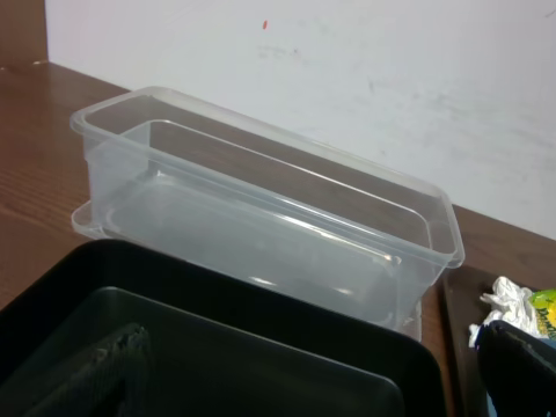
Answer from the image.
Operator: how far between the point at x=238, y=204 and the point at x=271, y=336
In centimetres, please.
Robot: 10.6 centimetres
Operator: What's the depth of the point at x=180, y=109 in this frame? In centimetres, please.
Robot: 40.1 centimetres
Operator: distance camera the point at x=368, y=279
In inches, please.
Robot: 11.7 inches
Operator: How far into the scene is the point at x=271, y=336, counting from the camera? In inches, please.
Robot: 11.6 inches
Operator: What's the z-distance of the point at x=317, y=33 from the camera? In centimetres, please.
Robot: 53.9 centimetres
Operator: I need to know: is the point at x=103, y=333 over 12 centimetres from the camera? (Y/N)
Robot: Y
